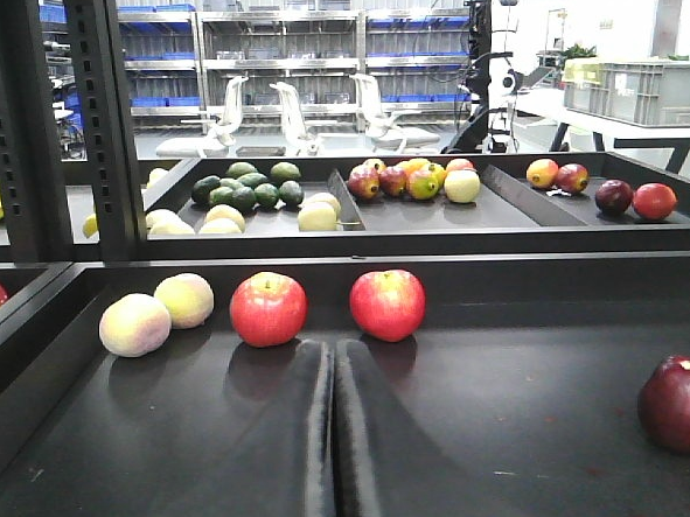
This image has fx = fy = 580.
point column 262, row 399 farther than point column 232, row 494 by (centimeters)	57.3
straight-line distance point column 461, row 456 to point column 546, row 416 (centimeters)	11.7
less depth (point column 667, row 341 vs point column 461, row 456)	point column 461, row 456
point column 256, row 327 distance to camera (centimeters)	70.8
